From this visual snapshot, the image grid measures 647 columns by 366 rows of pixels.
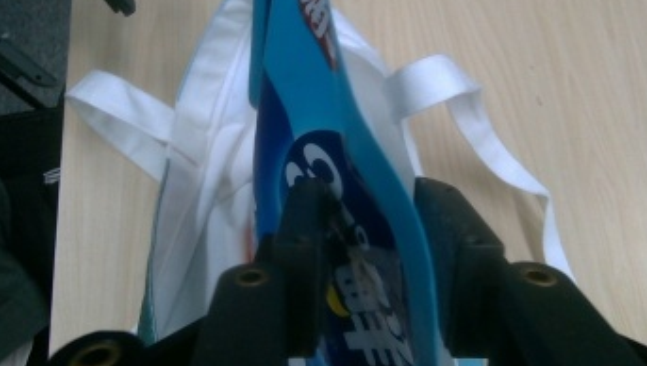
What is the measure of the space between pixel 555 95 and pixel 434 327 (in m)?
0.344

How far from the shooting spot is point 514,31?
36.8 cm

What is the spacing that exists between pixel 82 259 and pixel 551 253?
1.144ft

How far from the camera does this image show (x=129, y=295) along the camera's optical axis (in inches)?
11.48

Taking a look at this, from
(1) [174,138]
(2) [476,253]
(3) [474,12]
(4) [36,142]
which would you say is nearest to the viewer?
(2) [476,253]

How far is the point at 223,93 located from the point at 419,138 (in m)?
0.157

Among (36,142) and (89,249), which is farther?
(36,142)

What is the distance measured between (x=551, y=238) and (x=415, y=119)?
0.140 metres

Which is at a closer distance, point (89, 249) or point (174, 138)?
point (174, 138)

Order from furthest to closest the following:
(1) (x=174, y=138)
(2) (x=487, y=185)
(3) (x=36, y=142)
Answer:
1. (3) (x=36, y=142)
2. (2) (x=487, y=185)
3. (1) (x=174, y=138)

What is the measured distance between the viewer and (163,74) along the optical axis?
0.333 meters

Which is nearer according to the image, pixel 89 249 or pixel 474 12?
pixel 89 249

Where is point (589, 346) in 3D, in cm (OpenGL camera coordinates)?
(3.6, -2.2, -5.5)

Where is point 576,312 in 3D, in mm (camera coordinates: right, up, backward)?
(39, -20, -61)

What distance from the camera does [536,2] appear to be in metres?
0.377

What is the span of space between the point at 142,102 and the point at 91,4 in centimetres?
16.1

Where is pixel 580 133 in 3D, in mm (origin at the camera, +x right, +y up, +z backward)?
(223, 43, -349)

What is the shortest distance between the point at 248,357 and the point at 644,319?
38.2cm

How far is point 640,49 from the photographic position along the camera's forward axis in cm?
37.5

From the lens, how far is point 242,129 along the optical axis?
286 millimetres

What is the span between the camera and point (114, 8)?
295mm

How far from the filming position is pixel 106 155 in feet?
1.026

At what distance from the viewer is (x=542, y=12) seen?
0.375 m
